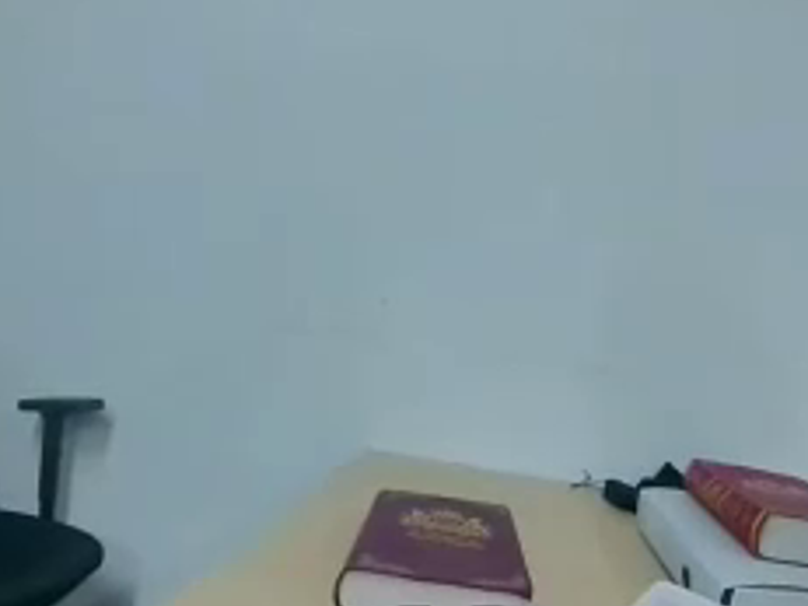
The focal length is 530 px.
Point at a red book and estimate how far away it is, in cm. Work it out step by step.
Location: (452, 555)
Edges: (350, 547), (529, 577)
Size in the image = √((529 − 350)² + (577 − 547)²) = 181 px
Real size ≈ 15.6 cm
Depth = focal length × real size ÷ size in the image = 530 × 15.6 ÷ 181 = 45.7 cm
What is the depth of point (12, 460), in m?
1.089
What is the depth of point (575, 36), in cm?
90.9
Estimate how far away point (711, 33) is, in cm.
87.6
